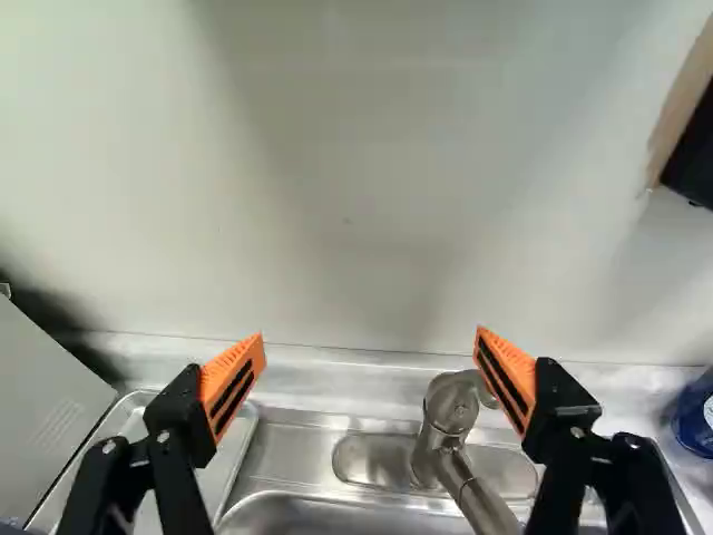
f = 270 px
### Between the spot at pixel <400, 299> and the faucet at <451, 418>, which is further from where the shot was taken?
the spot at pixel <400, 299>

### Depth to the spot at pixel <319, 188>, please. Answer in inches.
9.3 inches

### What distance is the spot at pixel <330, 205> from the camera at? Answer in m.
0.245 metres

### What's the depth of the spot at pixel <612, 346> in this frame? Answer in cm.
33.0 centimetres

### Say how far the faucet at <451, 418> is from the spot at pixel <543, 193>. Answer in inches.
8.1 inches

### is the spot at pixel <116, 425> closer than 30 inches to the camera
yep

